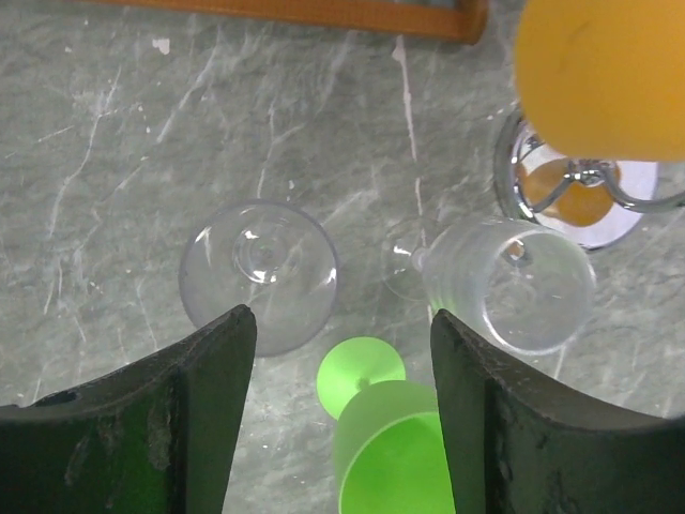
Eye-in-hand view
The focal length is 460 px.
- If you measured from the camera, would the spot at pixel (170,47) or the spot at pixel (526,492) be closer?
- the spot at pixel (526,492)
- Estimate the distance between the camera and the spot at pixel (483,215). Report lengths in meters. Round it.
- 0.38 meters
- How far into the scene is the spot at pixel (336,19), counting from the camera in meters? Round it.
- 0.34 meters
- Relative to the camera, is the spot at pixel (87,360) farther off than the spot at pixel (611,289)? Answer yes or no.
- no
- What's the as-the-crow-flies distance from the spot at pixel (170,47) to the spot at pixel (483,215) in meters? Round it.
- 0.27 meters
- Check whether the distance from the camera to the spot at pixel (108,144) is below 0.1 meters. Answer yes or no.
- no
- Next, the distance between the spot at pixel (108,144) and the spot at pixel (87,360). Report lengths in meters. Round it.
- 0.16 meters
